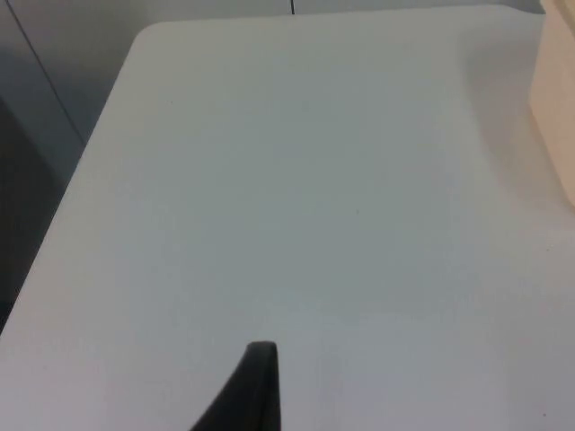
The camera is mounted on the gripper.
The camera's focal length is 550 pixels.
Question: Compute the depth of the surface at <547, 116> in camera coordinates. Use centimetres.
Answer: The surface at <547, 116> sits about 53.2 cm away.

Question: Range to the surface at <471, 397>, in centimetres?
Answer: The depth is 39.1 cm.

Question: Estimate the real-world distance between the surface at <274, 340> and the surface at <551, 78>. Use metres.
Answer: I get 0.347 m.

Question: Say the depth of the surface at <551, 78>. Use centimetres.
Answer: Approximately 51.1 cm.

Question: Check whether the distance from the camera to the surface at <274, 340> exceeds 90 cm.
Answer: no

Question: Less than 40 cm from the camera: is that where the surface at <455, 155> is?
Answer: no

